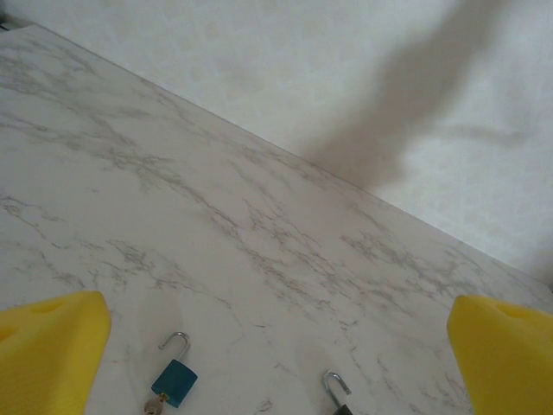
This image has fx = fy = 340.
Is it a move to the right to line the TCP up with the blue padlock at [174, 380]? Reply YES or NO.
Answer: NO
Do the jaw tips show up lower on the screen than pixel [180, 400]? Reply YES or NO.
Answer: NO
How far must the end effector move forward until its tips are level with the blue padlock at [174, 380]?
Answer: approximately 3.3 in
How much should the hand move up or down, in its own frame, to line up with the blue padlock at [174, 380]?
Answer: down: 6.4 in
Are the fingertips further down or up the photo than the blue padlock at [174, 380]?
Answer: up
